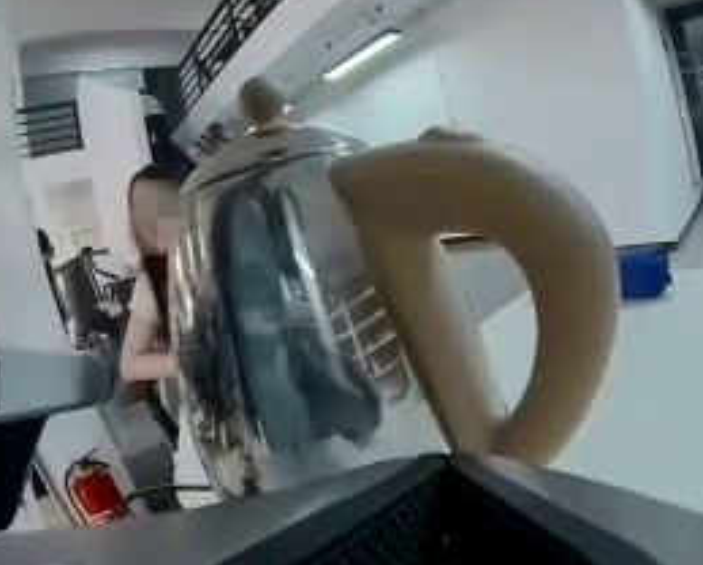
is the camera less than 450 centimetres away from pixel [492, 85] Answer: Yes
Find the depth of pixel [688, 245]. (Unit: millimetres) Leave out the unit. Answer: 2638
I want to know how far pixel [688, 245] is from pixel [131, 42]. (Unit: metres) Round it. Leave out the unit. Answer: 8.83
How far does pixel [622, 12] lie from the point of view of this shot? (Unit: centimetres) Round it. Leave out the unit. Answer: 234
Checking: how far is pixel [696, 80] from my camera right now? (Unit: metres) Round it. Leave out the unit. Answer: 3.50
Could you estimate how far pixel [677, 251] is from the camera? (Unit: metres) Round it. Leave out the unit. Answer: 2.61
